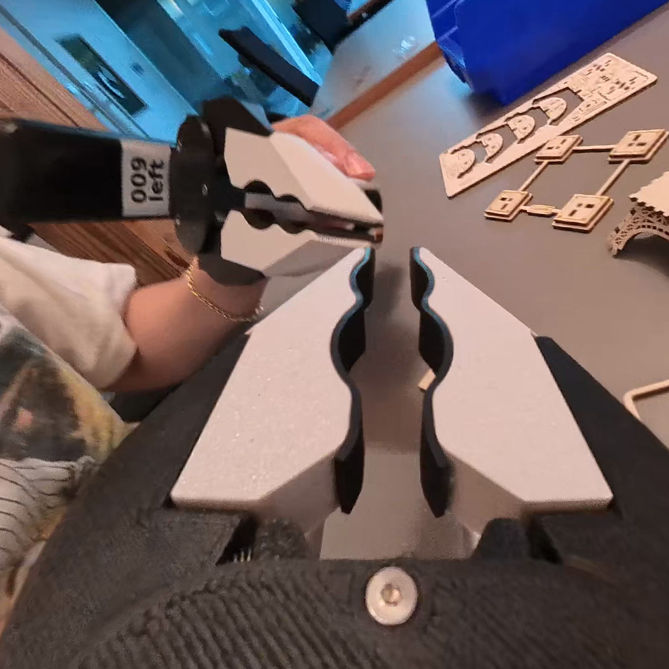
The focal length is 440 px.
Q1. How far into the scene is the surface at (110, 355), counting from the camera? Round it.
A1. 43 cm

Q2. From the camera's point of view, is the surface at (451, 496) or the surface at (384, 24) farther away?
A2. The surface at (384, 24)

Q3. Checking: how far is the surface at (626, 257) from my camera right now? Round it.
A3. 20 cm

Q4. Camera-to-surface at (21, 65) range? Round it.
A4. 79 cm

Q5. Please determine how far apart the surface at (451, 496) and the surface at (21, 65) are. Round it.
A5. 103 cm

Q6. Tell me if the surface at (545, 437) is beyond 3.5 cm from the camera. Answer yes or no.
A6. Yes

